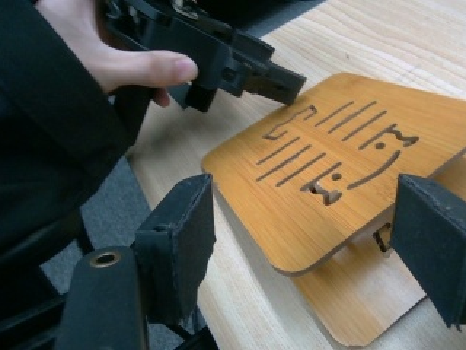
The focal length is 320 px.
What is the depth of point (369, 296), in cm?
16.2
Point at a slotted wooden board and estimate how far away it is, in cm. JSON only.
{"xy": [305, 171], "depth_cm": 18.4}
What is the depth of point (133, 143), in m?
0.251
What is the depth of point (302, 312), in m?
0.169
